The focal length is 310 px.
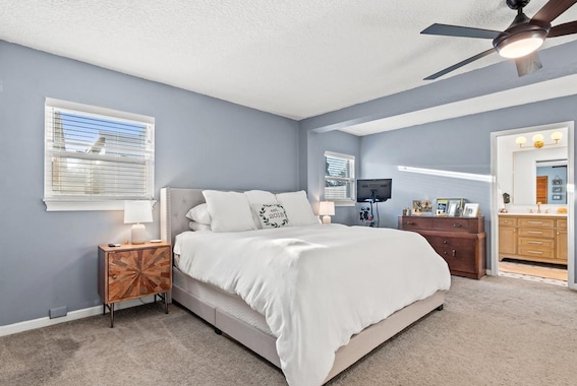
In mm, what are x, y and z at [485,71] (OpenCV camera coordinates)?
(2027, -1244, 3148)

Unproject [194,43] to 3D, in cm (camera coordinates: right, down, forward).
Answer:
(-80, -129, 270)

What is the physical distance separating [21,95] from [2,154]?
1.78 ft

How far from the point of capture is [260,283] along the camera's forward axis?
1980mm

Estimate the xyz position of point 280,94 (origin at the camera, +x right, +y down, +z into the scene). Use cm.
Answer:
(-10, -126, 399)

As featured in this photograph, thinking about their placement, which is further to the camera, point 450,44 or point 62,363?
point 450,44

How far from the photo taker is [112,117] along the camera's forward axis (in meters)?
3.26

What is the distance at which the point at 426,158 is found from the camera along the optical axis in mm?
5377

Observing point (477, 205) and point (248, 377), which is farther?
point (477, 205)

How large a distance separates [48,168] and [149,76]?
53.7 inches

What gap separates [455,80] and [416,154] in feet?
7.41

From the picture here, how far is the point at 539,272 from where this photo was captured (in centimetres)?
469

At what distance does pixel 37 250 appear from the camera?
2.77 m

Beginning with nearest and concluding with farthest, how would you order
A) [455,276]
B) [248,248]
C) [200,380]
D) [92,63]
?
[200,380] < [248,248] < [92,63] < [455,276]

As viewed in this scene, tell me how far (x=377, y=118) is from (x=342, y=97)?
614mm

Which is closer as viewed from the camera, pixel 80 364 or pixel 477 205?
pixel 80 364

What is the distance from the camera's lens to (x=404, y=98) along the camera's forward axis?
3.82 metres

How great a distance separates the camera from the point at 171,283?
123 inches

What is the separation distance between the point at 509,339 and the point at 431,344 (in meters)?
0.67

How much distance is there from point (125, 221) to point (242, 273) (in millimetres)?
1518

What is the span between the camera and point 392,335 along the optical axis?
2340 mm

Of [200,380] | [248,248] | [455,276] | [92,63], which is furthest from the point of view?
[455,276]

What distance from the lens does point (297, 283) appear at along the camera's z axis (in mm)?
1754
